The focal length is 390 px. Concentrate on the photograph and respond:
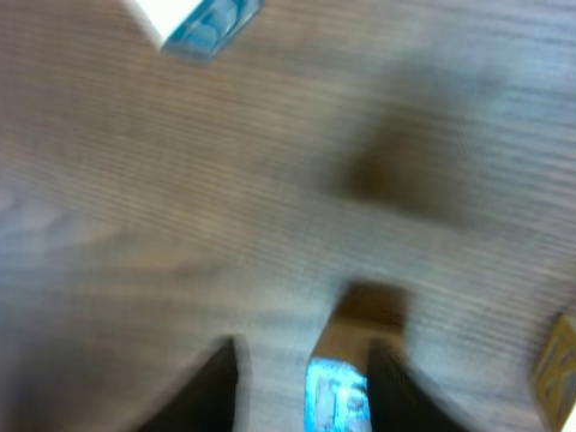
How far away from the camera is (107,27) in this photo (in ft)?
0.520

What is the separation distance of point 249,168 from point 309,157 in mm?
24

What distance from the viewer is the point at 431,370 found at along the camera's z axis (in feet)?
0.469

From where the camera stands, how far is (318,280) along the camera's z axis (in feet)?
0.494

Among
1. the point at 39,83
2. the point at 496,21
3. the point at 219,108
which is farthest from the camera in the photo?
the point at 39,83

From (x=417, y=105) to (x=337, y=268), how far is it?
64 millimetres

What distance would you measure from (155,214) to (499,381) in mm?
149

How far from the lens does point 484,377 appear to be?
0.137 meters

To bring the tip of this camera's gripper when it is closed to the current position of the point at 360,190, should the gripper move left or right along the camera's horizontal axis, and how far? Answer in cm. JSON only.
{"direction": "right", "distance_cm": 2.3}

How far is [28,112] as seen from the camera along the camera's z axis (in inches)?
7.13

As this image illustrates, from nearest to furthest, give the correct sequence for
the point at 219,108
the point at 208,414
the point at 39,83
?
the point at 208,414, the point at 219,108, the point at 39,83

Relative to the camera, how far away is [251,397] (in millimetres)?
173

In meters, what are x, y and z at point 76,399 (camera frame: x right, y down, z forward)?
(-0.114, 0.098, 0.212)

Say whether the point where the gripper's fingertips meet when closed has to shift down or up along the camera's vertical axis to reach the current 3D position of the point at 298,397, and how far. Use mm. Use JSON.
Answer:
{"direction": "down", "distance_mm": 43}

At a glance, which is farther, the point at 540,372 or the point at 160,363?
the point at 160,363

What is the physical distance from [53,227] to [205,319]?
0.293 ft

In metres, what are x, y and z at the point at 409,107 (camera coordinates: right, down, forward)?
(0.040, -0.036, 0.127)

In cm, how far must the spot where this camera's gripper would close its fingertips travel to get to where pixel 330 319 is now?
5.9

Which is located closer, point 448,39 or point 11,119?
point 448,39

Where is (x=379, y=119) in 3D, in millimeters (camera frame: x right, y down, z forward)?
(31, -33, 131)

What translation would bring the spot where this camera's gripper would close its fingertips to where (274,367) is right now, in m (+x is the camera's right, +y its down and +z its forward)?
(-0.009, 0.030, 0.071)

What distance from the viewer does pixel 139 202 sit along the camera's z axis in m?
0.171

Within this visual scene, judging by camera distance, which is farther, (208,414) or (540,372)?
(540,372)

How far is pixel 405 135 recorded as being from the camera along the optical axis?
0.425ft

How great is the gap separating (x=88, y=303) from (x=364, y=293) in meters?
0.136

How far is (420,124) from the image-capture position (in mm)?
127

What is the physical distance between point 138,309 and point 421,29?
0.164m
